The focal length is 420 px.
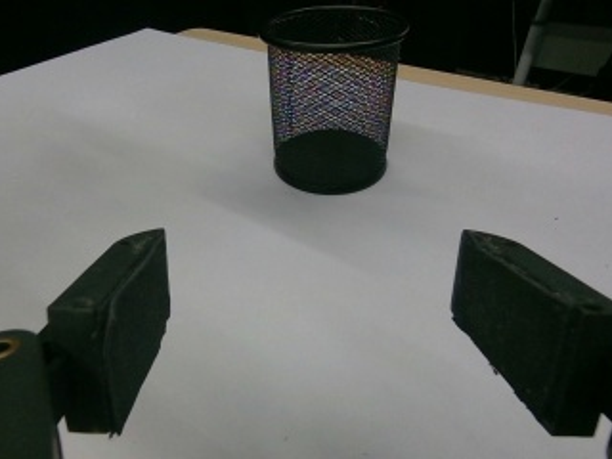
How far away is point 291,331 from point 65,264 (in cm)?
14.3

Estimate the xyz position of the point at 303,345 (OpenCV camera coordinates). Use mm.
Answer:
(-2, 55, 199)

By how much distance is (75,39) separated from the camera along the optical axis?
3.971ft

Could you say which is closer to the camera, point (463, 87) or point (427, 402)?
point (427, 402)

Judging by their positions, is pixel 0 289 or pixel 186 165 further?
pixel 186 165

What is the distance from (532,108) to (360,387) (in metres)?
0.317

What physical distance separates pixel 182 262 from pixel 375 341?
4.62 inches

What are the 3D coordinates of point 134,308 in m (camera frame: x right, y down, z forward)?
(-0.031, 0.014, 0.072)

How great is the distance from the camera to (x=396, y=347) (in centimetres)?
19.9

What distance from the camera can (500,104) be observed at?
0.387m

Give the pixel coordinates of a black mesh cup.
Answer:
(333, 96)

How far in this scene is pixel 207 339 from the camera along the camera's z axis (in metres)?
0.200

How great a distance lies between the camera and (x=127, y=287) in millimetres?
69

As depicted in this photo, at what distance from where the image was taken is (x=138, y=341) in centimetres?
7.5

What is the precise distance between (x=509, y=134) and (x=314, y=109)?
0.186 meters

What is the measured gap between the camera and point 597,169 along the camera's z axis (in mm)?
309

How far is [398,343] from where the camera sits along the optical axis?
0.657ft

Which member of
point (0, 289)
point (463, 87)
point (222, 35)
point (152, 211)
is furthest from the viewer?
point (222, 35)
